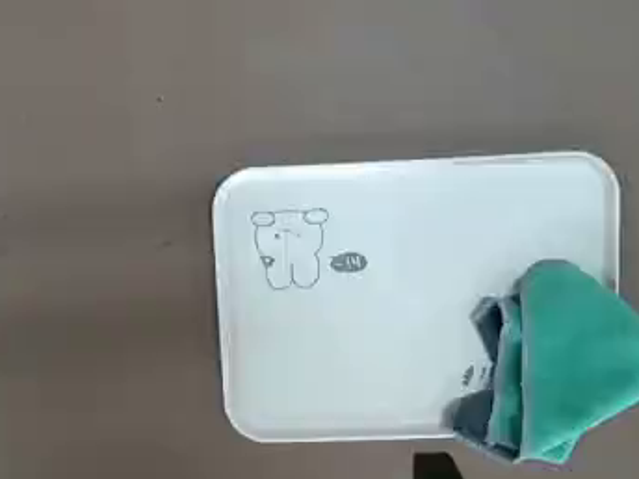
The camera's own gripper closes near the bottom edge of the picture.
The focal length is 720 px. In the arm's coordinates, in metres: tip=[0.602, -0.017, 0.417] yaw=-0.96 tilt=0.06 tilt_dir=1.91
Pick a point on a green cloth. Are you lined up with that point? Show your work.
Green cloth: pixel (576, 361)
Spot straight below the gripper: (270, 225)
Error right in the image ≈ 0.222 m
Error up in the image ≈ -0.093 m
Image right, in the arm's axes = (cos(yaw), sin(yaw)) = (cos(-0.96), sin(-0.96)) = (0.574, -0.819)
Image up, in the arm's axes = (-sin(yaw), cos(yaw)) = (0.819, 0.574)
Move = error right × image right + error up × image up = 0.222 × (0.574, -0.819) + (-0.093) × (0.819, 0.574) = (0.051, -0.235) m
Goal = tip + move = (0.602, -0.017) + (0.051, -0.235) = (0.653, -0.252) m
Length of the move = √(0.051² + (-0.235)²) = 0.240 m
Lined up (within 0.02 m)? 0.240 ≥ 0.02, so no
